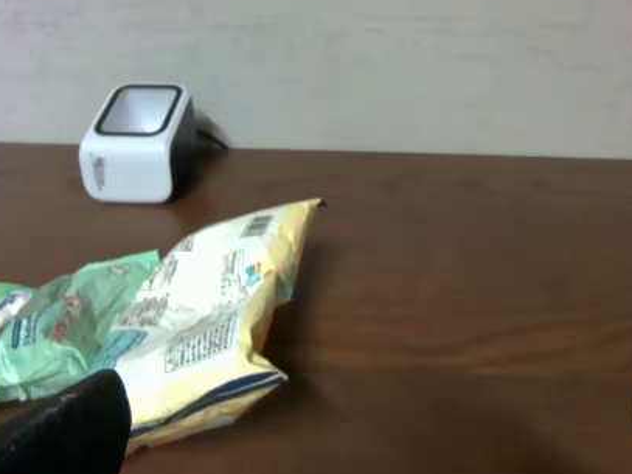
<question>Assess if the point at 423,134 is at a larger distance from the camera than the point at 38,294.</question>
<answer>Yes</answer>
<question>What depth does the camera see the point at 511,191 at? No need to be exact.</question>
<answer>50 cm</answer>
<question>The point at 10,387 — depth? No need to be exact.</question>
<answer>30 cm</answer>
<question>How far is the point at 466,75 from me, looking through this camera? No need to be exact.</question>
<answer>54 cm</answer>
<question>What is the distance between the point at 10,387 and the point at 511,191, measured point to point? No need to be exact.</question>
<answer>44 cm</answer>
